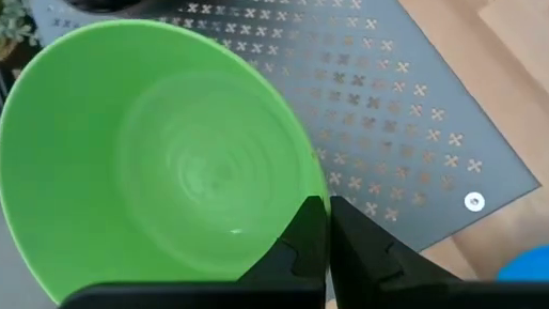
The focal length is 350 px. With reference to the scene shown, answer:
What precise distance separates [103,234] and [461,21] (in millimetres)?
344

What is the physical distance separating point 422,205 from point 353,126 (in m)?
0.056

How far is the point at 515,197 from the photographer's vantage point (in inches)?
6.23

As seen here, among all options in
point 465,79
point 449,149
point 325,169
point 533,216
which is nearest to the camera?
point 449,149

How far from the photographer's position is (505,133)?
294 millimetres

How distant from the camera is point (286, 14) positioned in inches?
8.53

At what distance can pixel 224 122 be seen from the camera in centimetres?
14.1

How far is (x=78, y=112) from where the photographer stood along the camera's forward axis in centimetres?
13.5

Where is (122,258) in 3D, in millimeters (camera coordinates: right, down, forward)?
(-62, 42, 145)

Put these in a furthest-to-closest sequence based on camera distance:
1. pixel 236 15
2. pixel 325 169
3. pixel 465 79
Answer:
pixel 465 79 → pixel 236 15 → pixel 325 169

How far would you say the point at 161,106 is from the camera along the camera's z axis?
145 millimetres

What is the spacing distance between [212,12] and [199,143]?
12.9 centimetres

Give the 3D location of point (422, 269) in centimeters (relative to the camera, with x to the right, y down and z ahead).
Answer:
(2.7, 2.1, 6.1)

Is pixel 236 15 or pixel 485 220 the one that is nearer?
pixel 236 15

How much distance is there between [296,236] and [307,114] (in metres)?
0.134

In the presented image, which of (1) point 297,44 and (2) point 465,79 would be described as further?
(2) point 465,79

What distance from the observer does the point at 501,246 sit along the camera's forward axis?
0.938 feet

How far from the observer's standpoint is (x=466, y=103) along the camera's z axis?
0.559 feet

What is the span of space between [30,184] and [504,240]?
33.4 cm

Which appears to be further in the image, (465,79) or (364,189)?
(465,79)

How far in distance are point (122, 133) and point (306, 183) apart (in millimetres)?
81

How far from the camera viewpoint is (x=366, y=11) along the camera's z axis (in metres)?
0.197

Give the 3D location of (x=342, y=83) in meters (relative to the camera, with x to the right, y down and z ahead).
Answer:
(0.039, -0.041, 0.198)
